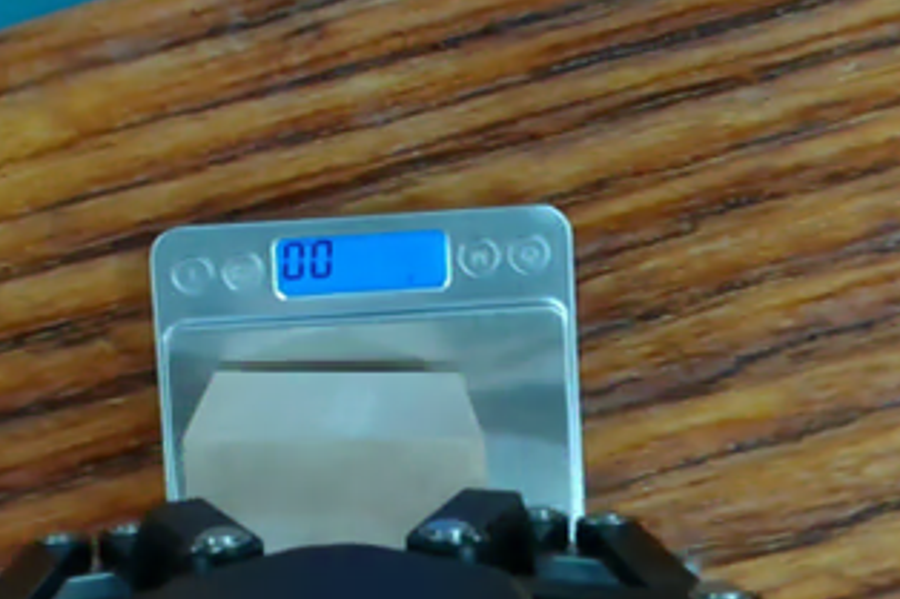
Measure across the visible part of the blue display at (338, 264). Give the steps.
True span ≈ 4.3 cm
Edge pixels: (277, 268), (448, 259)
Span in pixels = sqrt((448 - 277)^2 + (268 - 259)^2) = 171 px
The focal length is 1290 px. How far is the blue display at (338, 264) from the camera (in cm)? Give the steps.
Distance from the camera = focal length * true span / span in pixels = 1290 * 4.3 / 171 = 32.4 cm
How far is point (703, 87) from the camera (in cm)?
33.1
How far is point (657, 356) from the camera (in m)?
0.337
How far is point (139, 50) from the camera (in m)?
0.329
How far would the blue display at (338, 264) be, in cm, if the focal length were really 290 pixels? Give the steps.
Distance from the camera = focal length * true span / span in pixels = 290 * 4.3 / 171 = 7.3 cm
